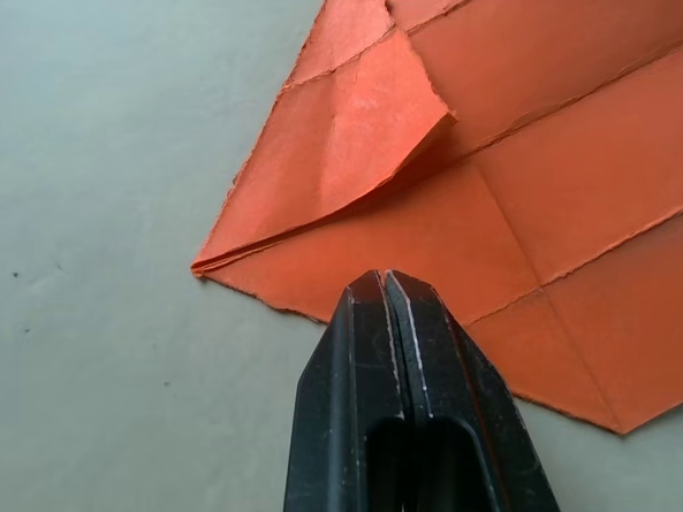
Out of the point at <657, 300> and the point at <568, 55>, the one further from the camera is the point at <568, 55>.
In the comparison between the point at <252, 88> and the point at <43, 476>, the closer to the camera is the point at <43, 476>.
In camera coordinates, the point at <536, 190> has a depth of 108 mm.
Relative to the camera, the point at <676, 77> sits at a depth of 114 mm.
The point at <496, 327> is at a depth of 96 mm.
